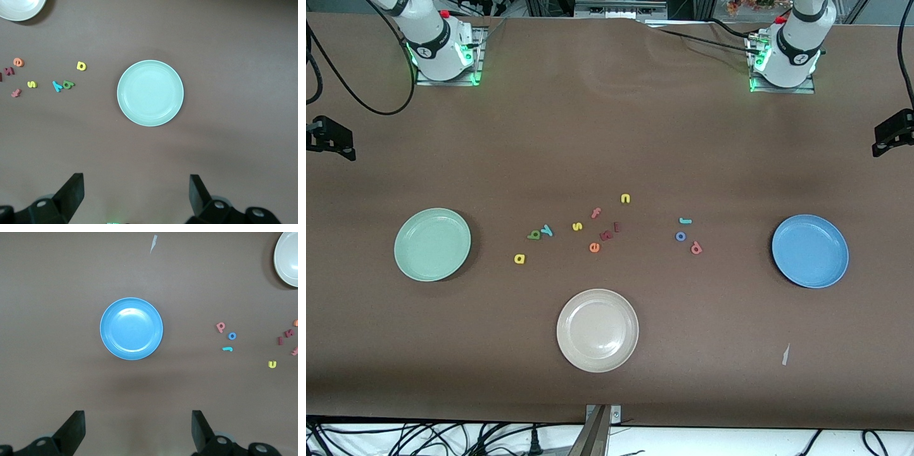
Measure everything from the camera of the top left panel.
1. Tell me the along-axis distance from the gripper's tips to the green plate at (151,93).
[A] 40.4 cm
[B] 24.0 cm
A
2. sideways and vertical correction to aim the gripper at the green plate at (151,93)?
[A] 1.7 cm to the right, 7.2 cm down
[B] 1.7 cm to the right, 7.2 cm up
B
